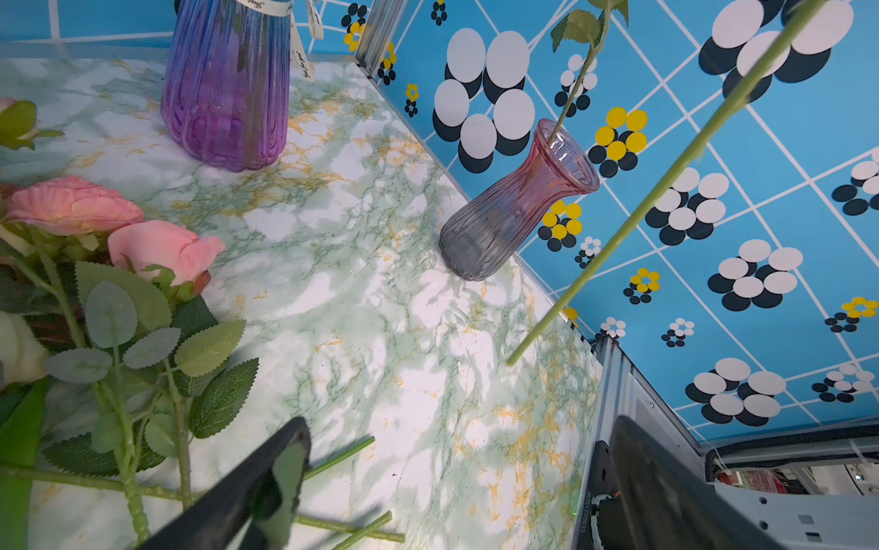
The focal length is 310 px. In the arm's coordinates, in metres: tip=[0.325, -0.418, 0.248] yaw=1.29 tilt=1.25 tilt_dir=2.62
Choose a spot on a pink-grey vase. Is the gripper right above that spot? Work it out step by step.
Pink-grey vase: pixel (486, 230)
Spot straight below the gripper: (284, 496)
Error right in the picture ~ 0.143 m
Error up in the picture ~ 0.270 m
Picture right, in the arm's axes = (cos(yaw), sin(yaw)) = (cos(1.29), sin(1.29)) = (0.277, 0.961)
Picture up, in the arm's axes = (-sin(yaw), cos(yaw)) = (-0.961, 0.277)
Move = error right * picture right + error up * picture up = 0.143 * (0.277, 0.961) + 0.270 * (-0.961, 0.277) = (-0.220, 0.212) m
Target = tip + move = (0.325, -0.418) + (-0.220, 0.212) = (0.105, -0.206) m
Distance to move = sqrt((-0.220)**2 + 0.212**2) = 0.306 m
Lined up (within 0.02 m)? 0.306 >= 0.02, so no
